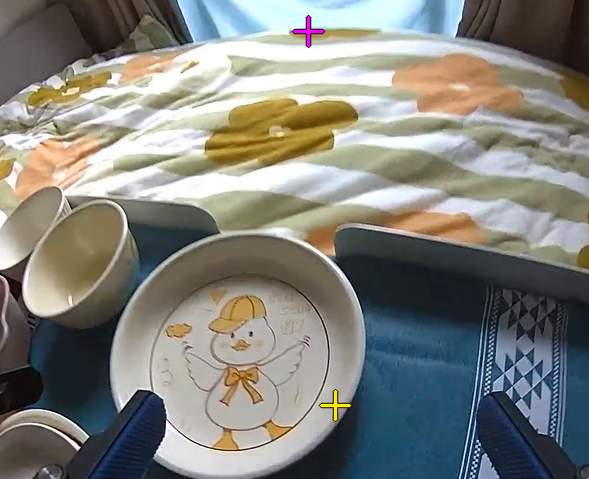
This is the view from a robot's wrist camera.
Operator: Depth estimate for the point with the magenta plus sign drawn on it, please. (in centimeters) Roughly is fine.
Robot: around 94 centimetres
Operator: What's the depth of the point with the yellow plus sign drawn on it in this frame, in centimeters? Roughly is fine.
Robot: around 18 centimetres
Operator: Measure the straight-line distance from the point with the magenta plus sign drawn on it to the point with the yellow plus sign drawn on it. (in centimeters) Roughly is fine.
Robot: around 103 centimetres
